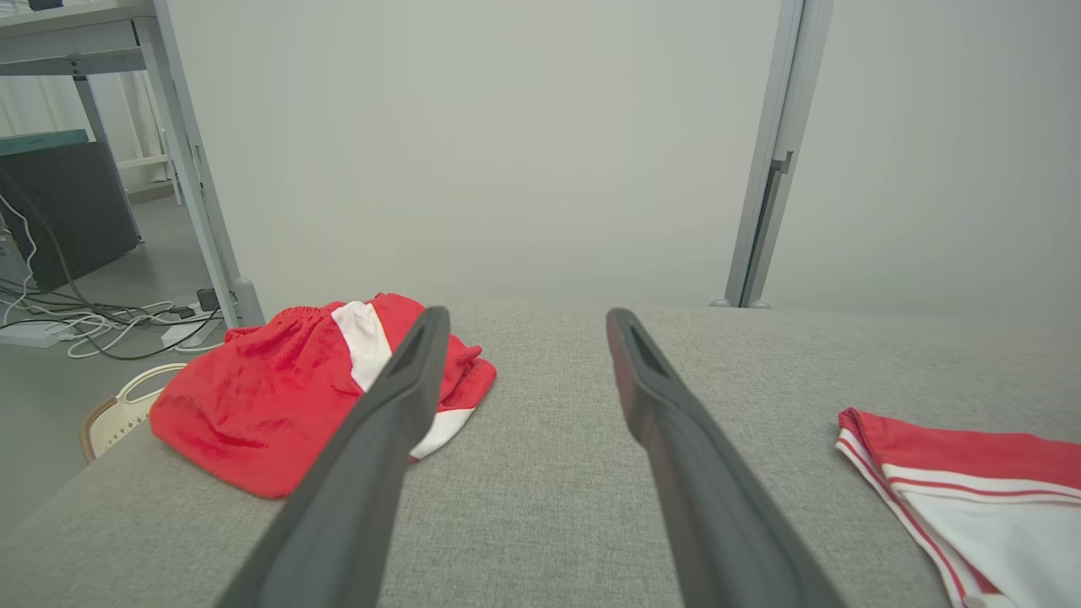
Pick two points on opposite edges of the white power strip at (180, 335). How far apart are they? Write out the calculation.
Actual span ≈ 13.4 cm
Edge pixels: (161, 338), (212, 332)
Apparent span = √((212 − 161)² + (338 − 332)²) = 51 px
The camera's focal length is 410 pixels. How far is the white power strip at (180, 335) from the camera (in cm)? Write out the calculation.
Distance = focal length × actual span ÷ apparent span = 410 × 13.4 ÷ 51 = 107.7 cm
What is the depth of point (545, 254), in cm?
75.6
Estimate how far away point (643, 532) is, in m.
0.211
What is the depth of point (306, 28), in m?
0.637
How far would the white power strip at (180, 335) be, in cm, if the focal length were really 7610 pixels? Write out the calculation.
Distance = focal length × actual span ÷ apparent span = 7610 × 13.4 ÷ 51 = 1999.5 cm
